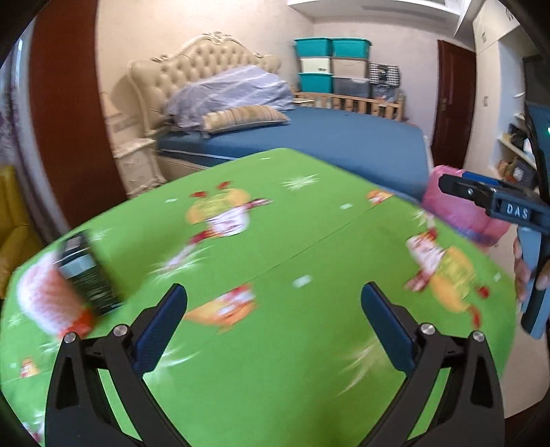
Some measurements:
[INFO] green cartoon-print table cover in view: Yes
